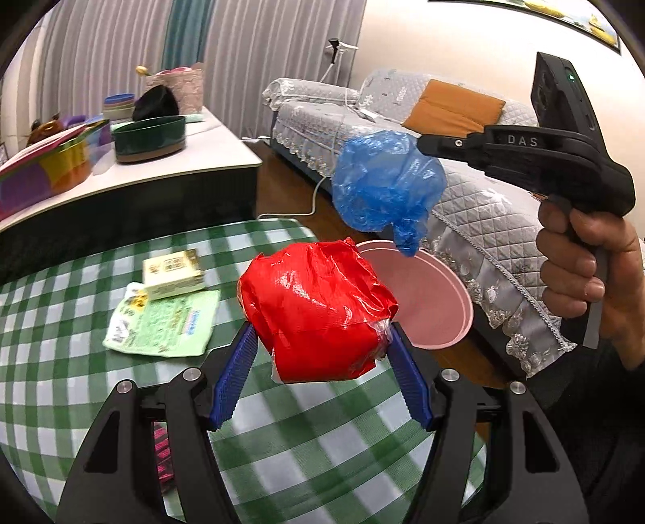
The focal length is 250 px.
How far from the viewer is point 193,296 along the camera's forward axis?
0.255m

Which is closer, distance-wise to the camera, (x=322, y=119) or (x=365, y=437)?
(x=365, y=437)

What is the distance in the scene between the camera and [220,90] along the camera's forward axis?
1.547 metres

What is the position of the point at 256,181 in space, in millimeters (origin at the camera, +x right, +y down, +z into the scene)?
(-101, -124, 354)

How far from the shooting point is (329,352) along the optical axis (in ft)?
0.331

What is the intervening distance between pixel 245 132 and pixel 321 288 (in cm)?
226.7

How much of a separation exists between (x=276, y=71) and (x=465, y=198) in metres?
1.992

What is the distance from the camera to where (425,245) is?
720 millimetres

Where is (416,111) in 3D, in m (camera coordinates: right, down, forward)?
(0.526, -0.856, 1.139)

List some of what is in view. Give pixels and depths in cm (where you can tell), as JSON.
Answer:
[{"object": "crumpled red plastic bag", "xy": [315, 310], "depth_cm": 10.3}, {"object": "crinkly blue plastic bag", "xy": [383, 186], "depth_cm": 17.4}, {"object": "green checked tablecloth", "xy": [61, 306]}]

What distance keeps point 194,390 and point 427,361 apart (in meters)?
0.082

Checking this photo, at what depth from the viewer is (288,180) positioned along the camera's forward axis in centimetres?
131.7

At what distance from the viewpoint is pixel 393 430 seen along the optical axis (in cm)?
17.9

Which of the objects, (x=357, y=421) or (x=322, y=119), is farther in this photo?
(x=322, y=119)

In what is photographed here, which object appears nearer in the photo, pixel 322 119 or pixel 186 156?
pixel 186 156

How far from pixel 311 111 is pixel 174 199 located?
42.96 inches

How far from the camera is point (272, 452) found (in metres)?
0.150

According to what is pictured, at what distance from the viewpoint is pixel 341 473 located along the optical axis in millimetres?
144
